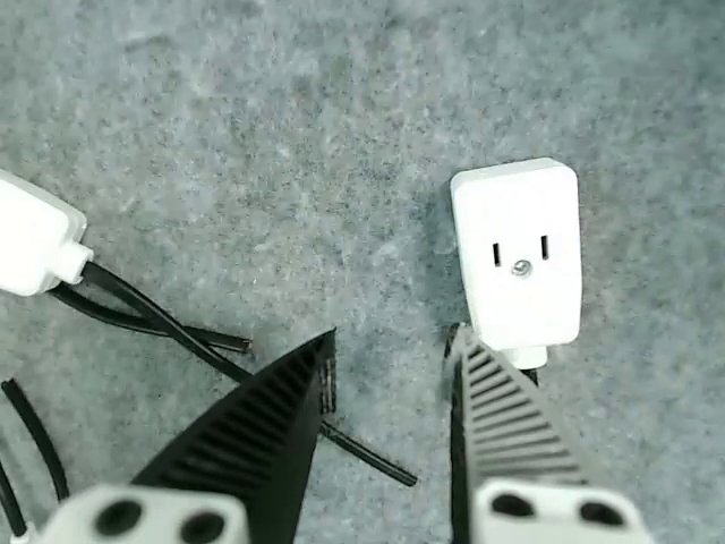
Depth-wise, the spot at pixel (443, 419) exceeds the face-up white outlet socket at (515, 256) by 4 centimetres.
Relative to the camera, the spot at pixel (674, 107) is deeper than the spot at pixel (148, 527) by 6 centimetres.
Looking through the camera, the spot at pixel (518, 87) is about 13 centimetres away.
